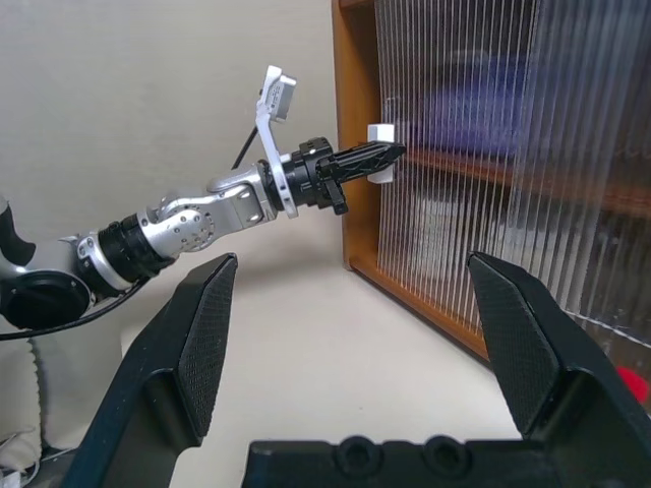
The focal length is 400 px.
**Question:** Which is at a greater distance from the camera, the spot at (530,328) or the spot at (596,226)?
**Answer:** The spot at (596,226)

**Question:** So how much further back is the spot at (327,190) than the spot at (451,453), then (inches)?
**Answer:** 11.9 inches

**Question:** Camera distance of the spot at (313,170) (inches)?
**Answer:** 14.3 inches

**Question:** Distance, the spot at (530,328) to the spot at (313,170) (inches)?
**Answer:** 11.9 inches

